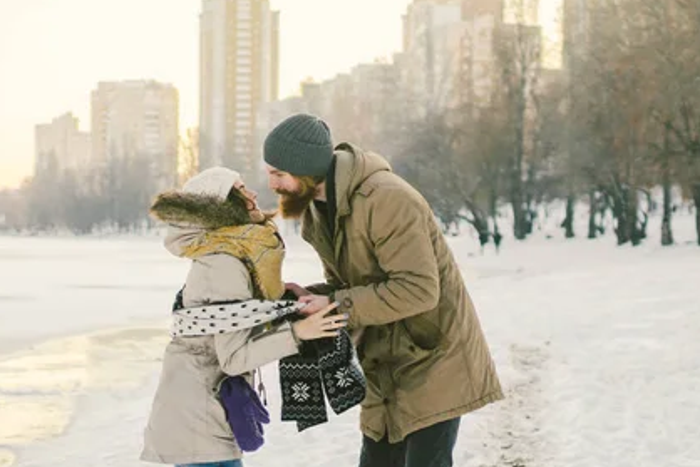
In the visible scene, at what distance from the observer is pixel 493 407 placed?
861 cm

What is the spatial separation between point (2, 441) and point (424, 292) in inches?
256

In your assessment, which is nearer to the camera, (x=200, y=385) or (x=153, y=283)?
(x=200, y=385)

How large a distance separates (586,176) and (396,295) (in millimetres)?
33662

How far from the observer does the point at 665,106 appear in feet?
95.9

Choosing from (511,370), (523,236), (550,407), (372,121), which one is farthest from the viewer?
(372,121)

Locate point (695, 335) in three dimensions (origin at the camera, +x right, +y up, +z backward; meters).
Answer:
(4.05, -1.20, -11.93)

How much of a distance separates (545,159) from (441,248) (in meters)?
42.6

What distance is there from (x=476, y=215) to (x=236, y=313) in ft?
126

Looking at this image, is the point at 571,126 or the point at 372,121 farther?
the point at 372,121

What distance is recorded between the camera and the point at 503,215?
61885 millimetres

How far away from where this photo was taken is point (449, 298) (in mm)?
3613

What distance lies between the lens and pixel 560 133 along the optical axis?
41.1m

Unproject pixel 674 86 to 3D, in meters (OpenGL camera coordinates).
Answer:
(8.98, 4.10, -27.99)

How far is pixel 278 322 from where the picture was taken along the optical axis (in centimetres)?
340

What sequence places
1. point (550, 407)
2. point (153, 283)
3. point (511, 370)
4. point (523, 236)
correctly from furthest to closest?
point (523, 236)
point (153, 283)
point (511, 370)
point (550, 407)

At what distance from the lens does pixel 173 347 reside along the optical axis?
3446 millimetres

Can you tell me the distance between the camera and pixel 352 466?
7067 mm

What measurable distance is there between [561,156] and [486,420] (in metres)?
33.5

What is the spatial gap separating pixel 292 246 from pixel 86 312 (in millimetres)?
38428

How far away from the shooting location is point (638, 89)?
31.4 m

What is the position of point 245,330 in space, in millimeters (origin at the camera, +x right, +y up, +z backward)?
(-346, -321, -3268)

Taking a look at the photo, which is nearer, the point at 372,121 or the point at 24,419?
the point at 24,419
